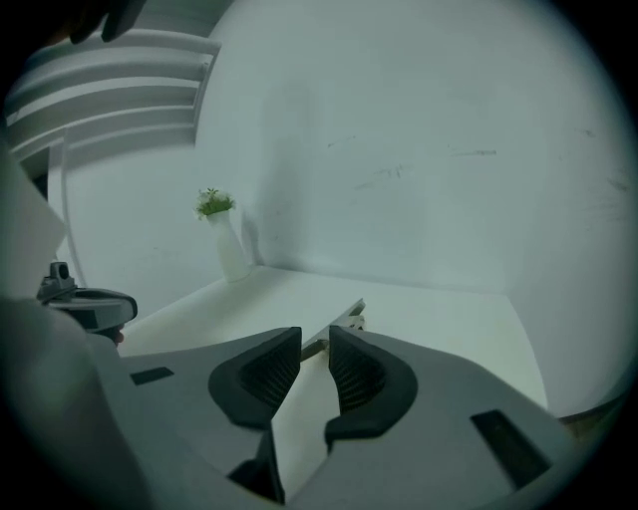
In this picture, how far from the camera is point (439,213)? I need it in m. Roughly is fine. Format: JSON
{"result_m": 0.21}
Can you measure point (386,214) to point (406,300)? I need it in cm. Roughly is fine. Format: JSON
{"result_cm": 16}
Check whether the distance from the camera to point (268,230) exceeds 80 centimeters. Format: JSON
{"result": false}
